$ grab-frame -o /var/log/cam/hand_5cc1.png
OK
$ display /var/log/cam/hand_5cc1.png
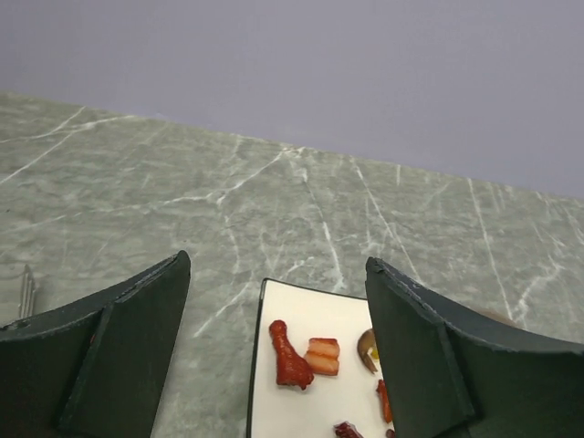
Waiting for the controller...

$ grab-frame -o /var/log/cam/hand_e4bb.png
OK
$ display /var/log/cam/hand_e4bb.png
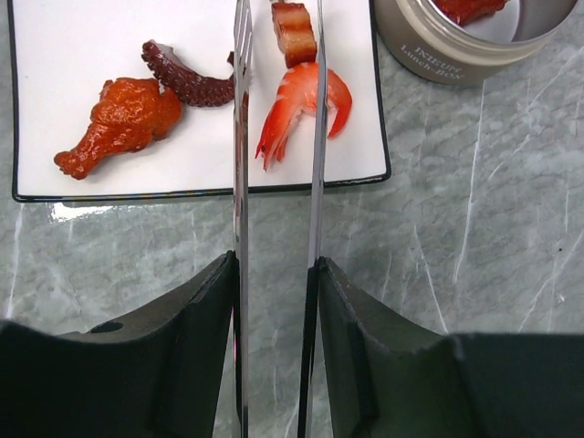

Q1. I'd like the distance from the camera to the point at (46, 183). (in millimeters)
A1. 195 mm.

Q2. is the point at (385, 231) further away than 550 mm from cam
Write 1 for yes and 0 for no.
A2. 0

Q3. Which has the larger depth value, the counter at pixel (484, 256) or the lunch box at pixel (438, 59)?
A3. The counter.

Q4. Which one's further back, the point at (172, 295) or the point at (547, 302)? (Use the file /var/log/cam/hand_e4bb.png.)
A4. The point at (547, 302).

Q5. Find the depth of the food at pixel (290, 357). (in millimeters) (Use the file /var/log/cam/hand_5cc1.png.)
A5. 312 mm.

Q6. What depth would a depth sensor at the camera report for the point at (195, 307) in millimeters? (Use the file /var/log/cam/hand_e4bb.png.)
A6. 90 mm.

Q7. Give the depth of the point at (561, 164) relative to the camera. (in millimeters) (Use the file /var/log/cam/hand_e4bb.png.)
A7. 257 mm.

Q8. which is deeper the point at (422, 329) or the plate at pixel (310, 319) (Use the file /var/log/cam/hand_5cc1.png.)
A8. The plate at pixel (310, 319).

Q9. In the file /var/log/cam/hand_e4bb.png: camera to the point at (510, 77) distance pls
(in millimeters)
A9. 254 mm.

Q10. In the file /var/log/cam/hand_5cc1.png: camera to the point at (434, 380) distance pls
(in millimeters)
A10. 77 mm.

